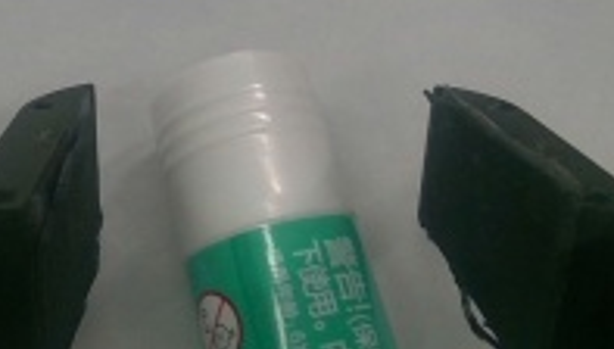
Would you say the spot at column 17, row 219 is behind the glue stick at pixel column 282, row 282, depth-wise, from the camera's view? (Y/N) N
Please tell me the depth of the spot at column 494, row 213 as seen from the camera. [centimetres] 8.5
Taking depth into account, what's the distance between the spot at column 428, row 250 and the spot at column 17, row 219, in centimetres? 7.5
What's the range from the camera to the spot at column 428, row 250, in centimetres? 11.9
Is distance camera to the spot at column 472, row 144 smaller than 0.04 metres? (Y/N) N
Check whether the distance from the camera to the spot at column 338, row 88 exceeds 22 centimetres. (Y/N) N
